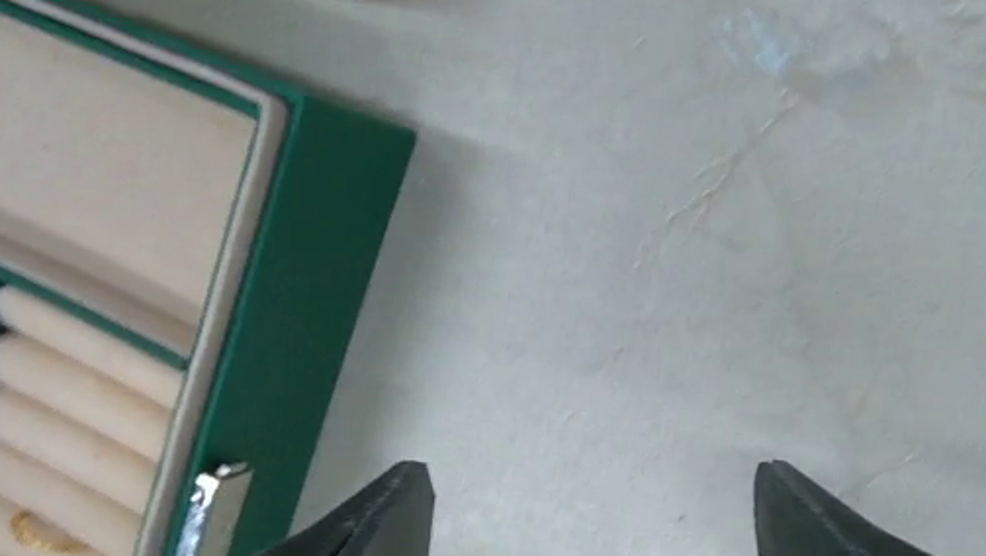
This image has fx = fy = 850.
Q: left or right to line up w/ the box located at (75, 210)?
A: Left.
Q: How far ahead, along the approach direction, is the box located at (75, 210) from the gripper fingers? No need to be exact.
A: 104mm.
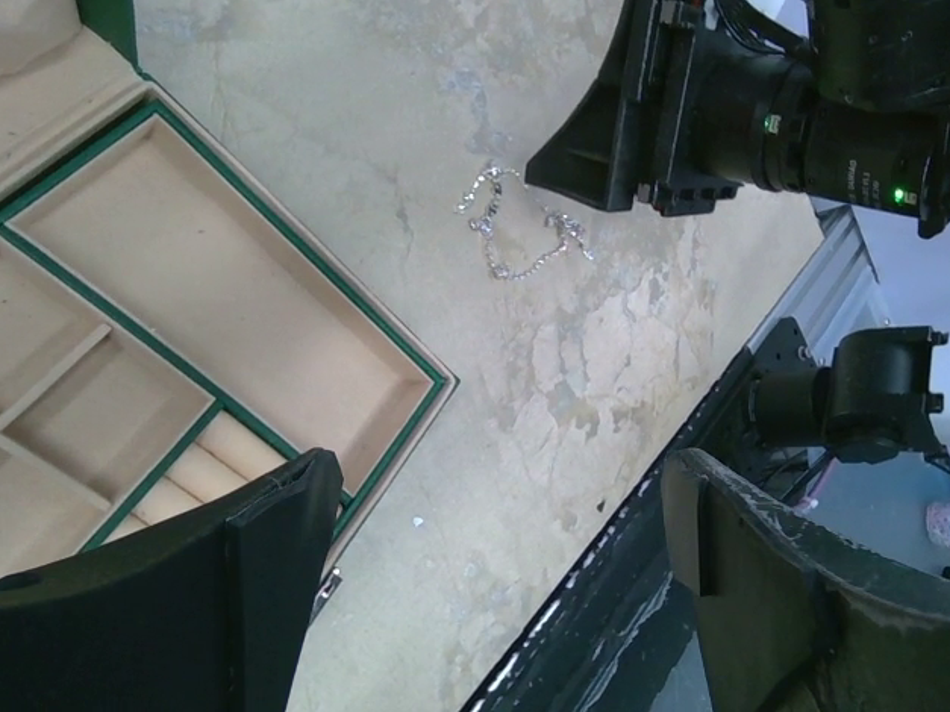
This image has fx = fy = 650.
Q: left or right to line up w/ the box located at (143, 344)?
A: Left.
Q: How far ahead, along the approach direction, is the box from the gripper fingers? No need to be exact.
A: 69mm.
